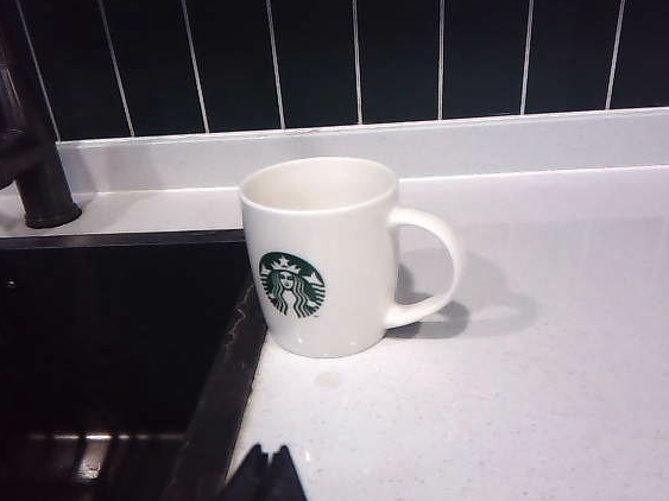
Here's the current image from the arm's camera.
**Question:** Depth reading at the point at (345,495) in metres? Answer in JSON.
**Answer:** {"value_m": 0.224}

**Question:** Find the real distance, not the image one, between the point at (384,169) and the point at (166,76). Give it in metres. Answer in JSON.
**Answer:** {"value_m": 0.315}

**Question:** How far are the point at (487,103) and the point at (367,417) from each other in metres? Answer in JSON.
**Answer:** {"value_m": 0.374}

**Question:** Given the point at (384,169) and the point at (367,417), return the one farther from the camera. Answer in JSON.
**Answer:** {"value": "point at (384,169)"}

**Question:** Tell me the distance between the camera and the point at (601,433). Give it in metres. Answer in JSON.
**Answer:** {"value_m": 0.243}

